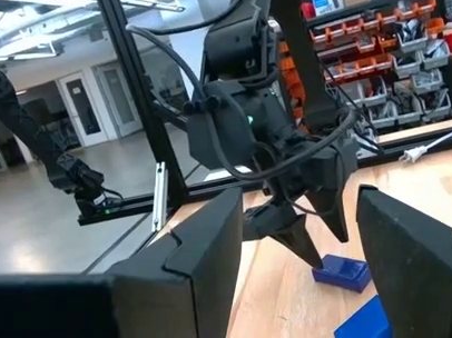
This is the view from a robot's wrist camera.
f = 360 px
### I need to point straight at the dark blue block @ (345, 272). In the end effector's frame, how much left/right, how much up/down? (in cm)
right 8.0cm, then down 22.2cm

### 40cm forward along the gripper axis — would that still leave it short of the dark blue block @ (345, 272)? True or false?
false

